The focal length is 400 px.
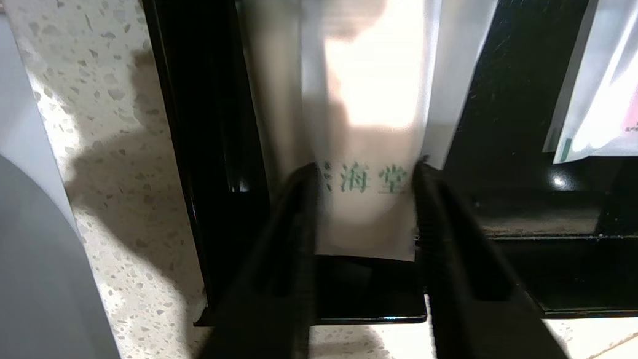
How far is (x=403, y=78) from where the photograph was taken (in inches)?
4.47

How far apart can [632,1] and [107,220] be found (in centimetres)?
21.4

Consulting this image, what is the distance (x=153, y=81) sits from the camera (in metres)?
0.151

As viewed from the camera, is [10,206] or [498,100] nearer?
[498,100]

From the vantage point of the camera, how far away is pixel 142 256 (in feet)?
0.624

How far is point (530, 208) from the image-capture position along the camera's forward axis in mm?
172

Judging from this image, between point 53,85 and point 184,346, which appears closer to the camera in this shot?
point 53,85

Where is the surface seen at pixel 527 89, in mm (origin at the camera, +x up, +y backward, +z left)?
(34, -148, -79)

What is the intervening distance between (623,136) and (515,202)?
1.84 inches

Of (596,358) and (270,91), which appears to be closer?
(270,91)

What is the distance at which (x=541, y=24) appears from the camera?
13.6 centimetres

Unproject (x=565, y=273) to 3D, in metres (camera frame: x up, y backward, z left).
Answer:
(-0.039, -0.158, -0.102)

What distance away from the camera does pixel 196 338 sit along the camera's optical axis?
217mm

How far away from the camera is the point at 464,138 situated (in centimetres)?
16.1

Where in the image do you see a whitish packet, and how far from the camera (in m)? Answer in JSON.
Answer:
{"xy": [365, 123], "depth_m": 0.119}

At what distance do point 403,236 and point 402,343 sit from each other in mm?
112

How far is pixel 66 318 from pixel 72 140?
3.620ft

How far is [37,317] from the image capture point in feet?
3.410
